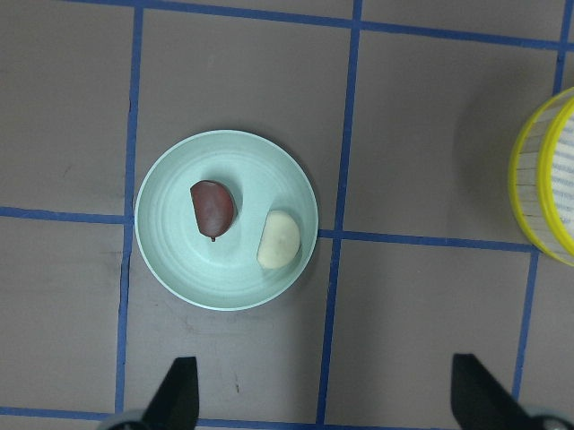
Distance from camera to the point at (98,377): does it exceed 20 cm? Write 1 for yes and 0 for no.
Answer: 1
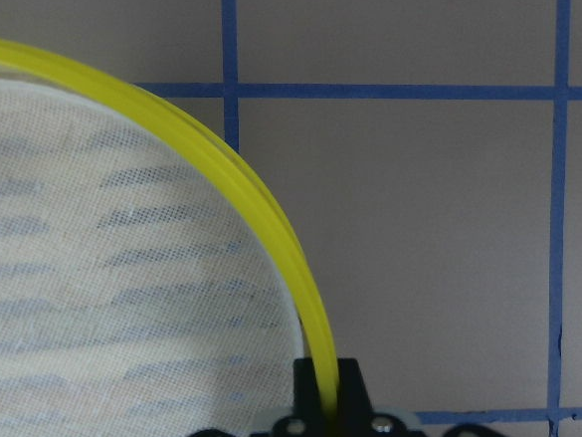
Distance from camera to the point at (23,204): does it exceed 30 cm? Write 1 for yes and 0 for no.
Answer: 0
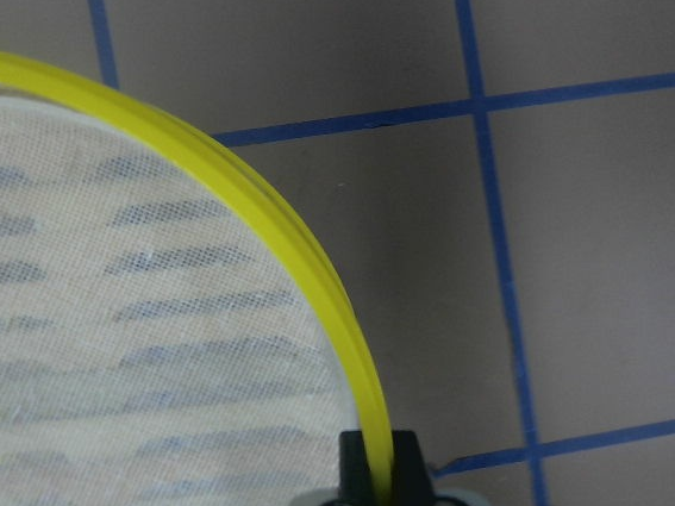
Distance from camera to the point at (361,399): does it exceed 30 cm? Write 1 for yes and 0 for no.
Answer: 0
